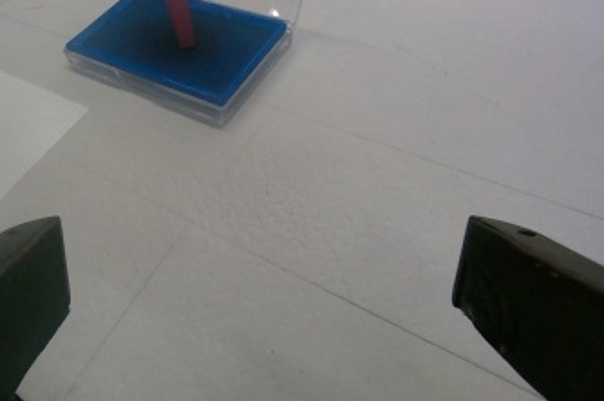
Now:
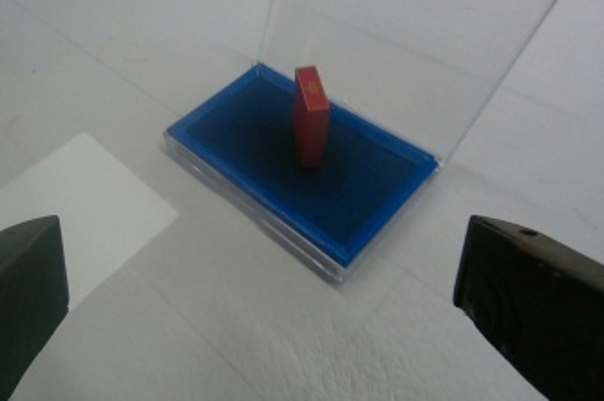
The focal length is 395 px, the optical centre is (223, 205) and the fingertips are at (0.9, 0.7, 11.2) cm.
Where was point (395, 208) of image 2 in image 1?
[258, 61]
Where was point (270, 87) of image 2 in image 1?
[149, 0]
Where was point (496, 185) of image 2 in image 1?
[337, 38]
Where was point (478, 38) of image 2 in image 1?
out of view
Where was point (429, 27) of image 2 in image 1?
out of view
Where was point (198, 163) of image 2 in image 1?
[99, 69]
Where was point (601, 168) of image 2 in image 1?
[411, 13]
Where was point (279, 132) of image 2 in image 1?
[161, 29]
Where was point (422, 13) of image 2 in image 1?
out of view
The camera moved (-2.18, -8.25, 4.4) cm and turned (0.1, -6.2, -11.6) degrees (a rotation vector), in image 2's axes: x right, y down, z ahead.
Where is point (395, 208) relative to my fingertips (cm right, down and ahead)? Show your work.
Same point in image 1: (258, 61)
Lens distortion: small
Without the rotation = (258, 61) rotated by (-0.1, 6.2, 11.6) degrees = (330, 73)
Parallax in y = 73 - 208 = -135 px
Pixels from centre = 73 - 205 = -132 px
Depth = (focal length * move down - pixels from centre * move ahead) / parallax = (395 * (-8.25) - (-132) * 4.4) / (-135) = (-3258.75 - (-580.8)) / (-135) = -2677.95 / (-135) = 19.8 cm
Right of the camera = (x - centre x) * depth / focal length = (395 - 223) * 19.8 / 395 = 8.6 cm
Down from the camera = (y - centre y) * depth / focal length = (208 - 205) * 19.8 / 395 = 0.2 cm
Offset = (right, down, depth) - fingertips = (8.6, 0.2, 19.8) - (0.9, 0.7, 11.2) = (7.7, -0.5, 8.6) cm
Is that point where the fingertips would close? no
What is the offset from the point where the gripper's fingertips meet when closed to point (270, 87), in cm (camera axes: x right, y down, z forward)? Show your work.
Same point in image 1: (149, 0)
Lens distortion: small
Without the rotation = (149, 0) rotated by (-0.1, 6.2, 11.6) degrees = (234, -4)
Parallax in y = -4 - 87 = -91 px
Pixels from centre = -4 - 205 = -209 px
Depth = (focal length * move down - pixels from centre * move ahead) / parallax = (395 * (-8.25) - (-209) * 4.4) / (-91) = (-3258.75 - (-919.6)) / (-91) = -2339.15 / (-91) = 25.7 cm
Right of the camera = (x - centre x) * depth / focal length = (270 - 223) * 25.7 / 395 = 3.1 cm
Down from the camera = (y - centre y) * depth / focal length = (87 - 205) * 25.7 / 395 = -7.7 cm
Offset = (right, down, depth) - fingertips = (3.1, -7.7, 25.7) - (0.9, 0.7, 11.2) = (2.2, -8.4, 14.5) cm
Is that point where the fingertips would close? no
